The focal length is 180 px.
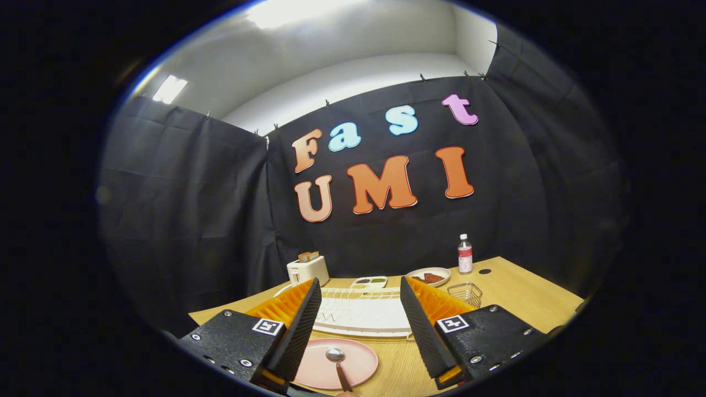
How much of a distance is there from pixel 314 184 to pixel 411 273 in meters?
0.758

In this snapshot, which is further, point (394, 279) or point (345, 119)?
point (345, 119)

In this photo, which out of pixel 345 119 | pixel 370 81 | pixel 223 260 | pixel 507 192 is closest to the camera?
pixel 507 192

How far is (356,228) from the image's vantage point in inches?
36.31

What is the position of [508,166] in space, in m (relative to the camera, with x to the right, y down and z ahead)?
(0.757, -0.227, 0.653)

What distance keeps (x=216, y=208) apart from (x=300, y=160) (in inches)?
25.27

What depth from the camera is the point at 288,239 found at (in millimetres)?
1080

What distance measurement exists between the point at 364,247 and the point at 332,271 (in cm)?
25.8

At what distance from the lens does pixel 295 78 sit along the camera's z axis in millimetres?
1746

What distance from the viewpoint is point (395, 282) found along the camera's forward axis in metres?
0.671

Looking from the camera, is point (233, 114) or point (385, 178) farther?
point (233, 114)

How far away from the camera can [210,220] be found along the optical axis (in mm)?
747

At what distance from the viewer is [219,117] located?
195.8cm

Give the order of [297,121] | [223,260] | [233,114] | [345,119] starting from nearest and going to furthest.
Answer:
1. [223,260]
2. [345,119]
3. [297,121]
4. [233,114]

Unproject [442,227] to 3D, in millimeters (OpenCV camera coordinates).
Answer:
(387, 116, 768)

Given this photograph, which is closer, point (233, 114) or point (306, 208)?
point (306, 208)

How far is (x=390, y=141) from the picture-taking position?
896 mm

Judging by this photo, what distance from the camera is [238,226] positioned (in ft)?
2.963

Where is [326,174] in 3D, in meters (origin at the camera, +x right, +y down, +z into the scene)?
(-0.182, -0.206, 1.021)

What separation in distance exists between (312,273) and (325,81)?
6.800 feet

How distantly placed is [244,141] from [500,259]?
1784mm

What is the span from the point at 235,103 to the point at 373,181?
2754mm

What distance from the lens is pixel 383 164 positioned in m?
0.897
